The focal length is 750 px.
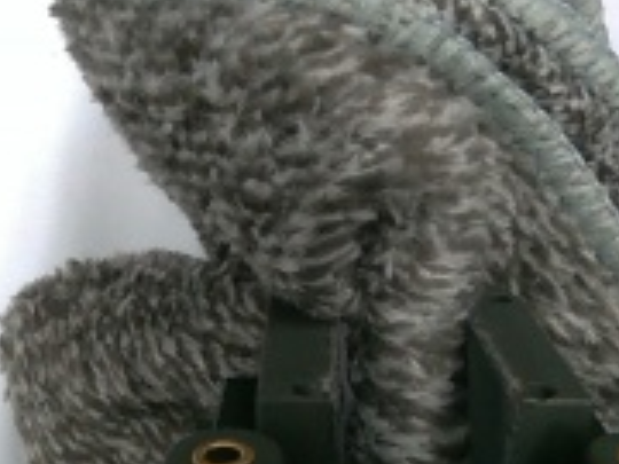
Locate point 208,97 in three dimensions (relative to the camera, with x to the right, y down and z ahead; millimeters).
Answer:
(-12, -16, 93)

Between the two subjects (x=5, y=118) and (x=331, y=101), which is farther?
(x=5, y=118)

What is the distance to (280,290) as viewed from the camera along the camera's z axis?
0.10 meters

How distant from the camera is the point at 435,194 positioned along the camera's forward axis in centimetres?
9.1

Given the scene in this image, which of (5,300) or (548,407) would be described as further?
(5,300)

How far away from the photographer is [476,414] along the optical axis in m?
0.09

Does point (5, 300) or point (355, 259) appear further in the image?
point (5, 300)

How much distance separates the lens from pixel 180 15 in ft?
0.30

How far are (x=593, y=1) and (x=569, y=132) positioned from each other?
5.1 centimetres

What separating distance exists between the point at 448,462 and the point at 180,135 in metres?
0.05

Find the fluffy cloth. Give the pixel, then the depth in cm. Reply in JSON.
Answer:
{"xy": [404, 204], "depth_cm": 9.1}

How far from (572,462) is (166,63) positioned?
66mm

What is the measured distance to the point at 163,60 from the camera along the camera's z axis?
94 mm

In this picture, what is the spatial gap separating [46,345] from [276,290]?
0.177 feet

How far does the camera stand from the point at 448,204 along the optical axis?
0.09m

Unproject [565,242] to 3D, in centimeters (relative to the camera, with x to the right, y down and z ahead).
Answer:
(3.4, 0.1, 9.8)

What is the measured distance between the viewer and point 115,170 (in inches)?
8.04

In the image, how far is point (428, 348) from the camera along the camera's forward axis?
92 millimetres
